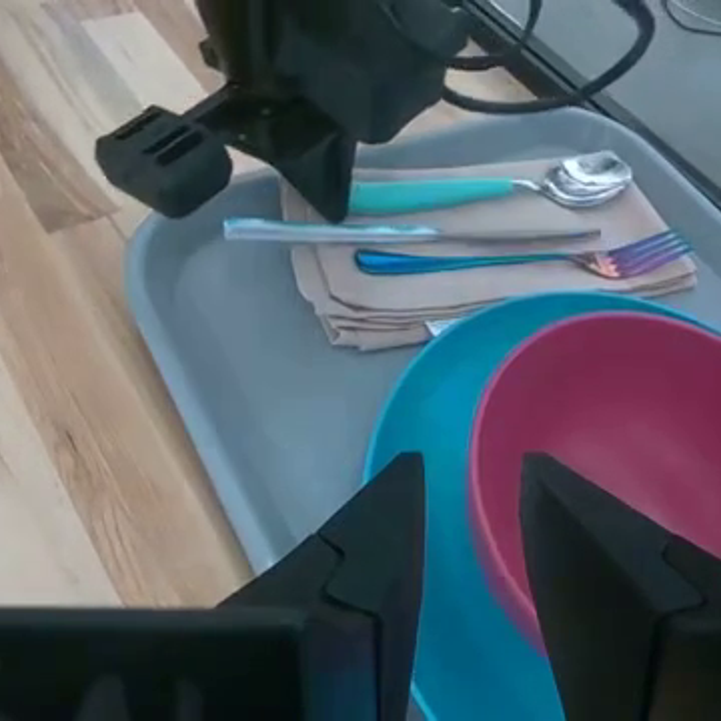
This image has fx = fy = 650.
### In which direction and by how much should the end effector translate sideways to align with the spoon near (511, 187), in centimeters?
5.2 cm right

### In which direction and by how much should the end effector translate sideways to align with the fork near (529, 257), in centimeters?
5.8 cm right

### In which direction and by how much should the end effector translate sideways to align with the knife near (369, 233), in centimeters?
3.6 cm left

### In which direction and by how much should the end effector translate sideways to align with the tan napkin near (369, 291), in centimeters?
3.5 cm left

### which way in the cam pic up or down so the jaws face the spoon near (511, 187)
up

### What's the approach-axis offset to the tan napkin near (369, 291) from the fingertips, in centimeters?
25.0 cm

